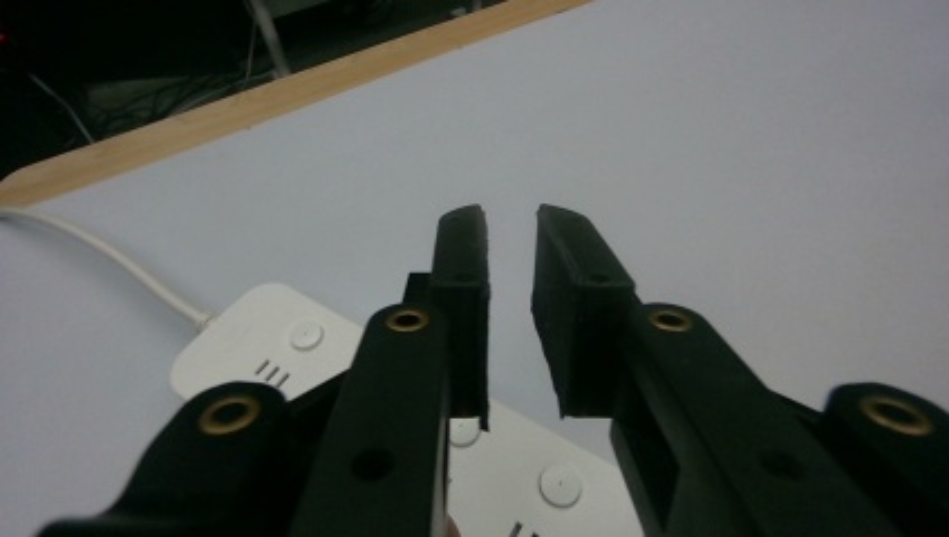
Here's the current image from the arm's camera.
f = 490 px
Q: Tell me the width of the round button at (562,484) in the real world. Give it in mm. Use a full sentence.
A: To grasp the round button at (562,484), the gripper must open about 14 millimeters.
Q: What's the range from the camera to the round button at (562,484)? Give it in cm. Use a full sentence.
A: In this image, the depth of the round button at (562,484) is roughly 17.4 centimeters.
